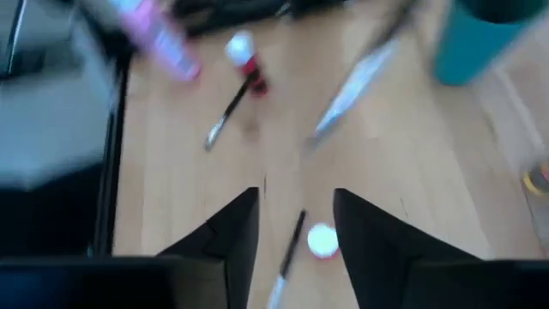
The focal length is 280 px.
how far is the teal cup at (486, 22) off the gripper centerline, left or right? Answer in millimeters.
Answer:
187 millimeters to the right
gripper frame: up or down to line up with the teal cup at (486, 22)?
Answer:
Up
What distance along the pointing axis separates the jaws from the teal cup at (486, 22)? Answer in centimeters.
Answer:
Roughly 18.7 centimeters
